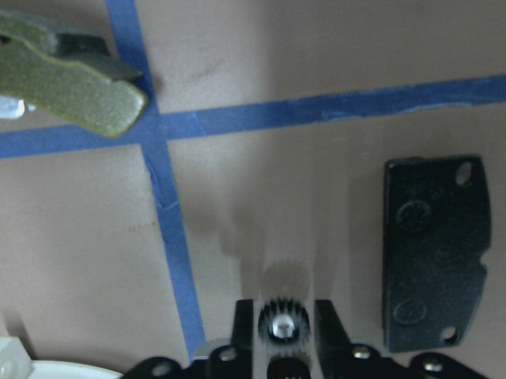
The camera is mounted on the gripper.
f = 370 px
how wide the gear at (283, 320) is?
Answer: Around 2.1 centimeters across.
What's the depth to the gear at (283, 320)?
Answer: I'd say 15.5 centimeters.
